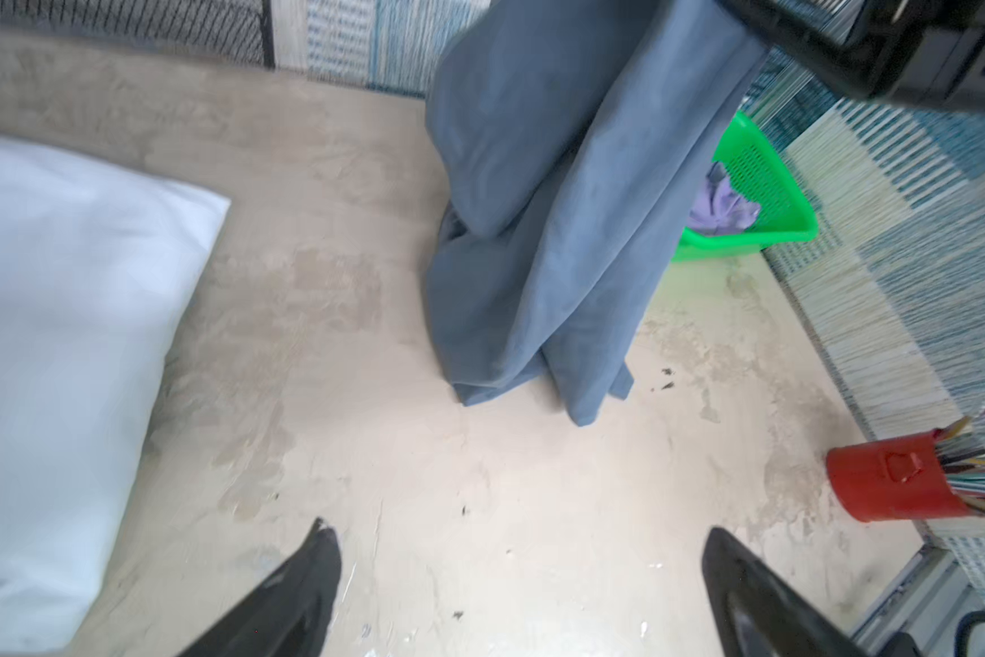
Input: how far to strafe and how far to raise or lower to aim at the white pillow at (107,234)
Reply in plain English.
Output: About 259 mm left and 30 mm up.
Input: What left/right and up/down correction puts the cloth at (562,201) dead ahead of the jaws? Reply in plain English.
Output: 25 mm right and 53 mm up.
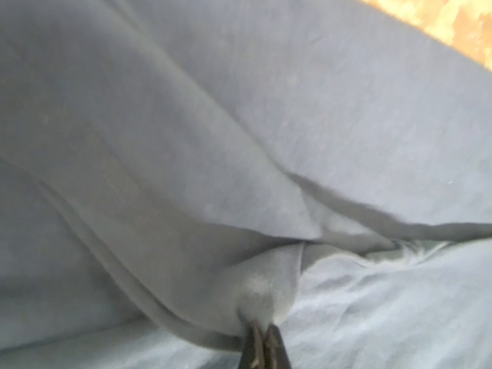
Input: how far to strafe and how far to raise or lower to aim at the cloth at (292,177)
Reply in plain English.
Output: About 15 mm right and 37 mm up.
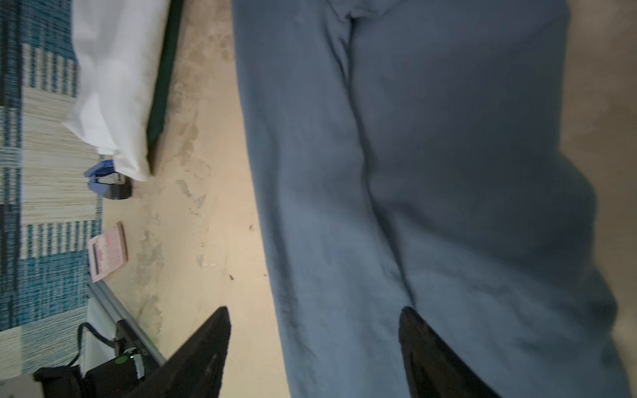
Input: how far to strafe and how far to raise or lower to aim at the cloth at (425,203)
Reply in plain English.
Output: About 74 mm right and 18 mm up.
